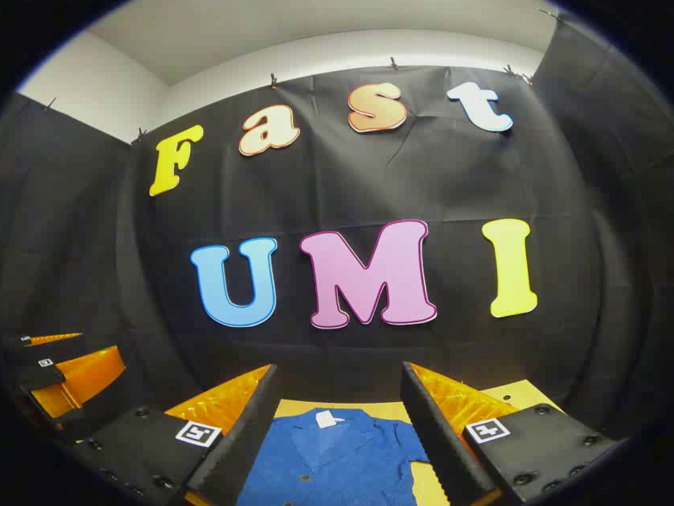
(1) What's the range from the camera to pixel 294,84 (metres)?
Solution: 0.849
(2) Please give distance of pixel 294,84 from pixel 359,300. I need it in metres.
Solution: 1.000
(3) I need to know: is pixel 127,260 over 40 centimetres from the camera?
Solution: Yep
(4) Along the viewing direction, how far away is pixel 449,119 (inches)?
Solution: 26.9
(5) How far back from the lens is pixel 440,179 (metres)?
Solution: 0.659
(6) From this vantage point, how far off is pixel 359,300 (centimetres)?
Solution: 67.0
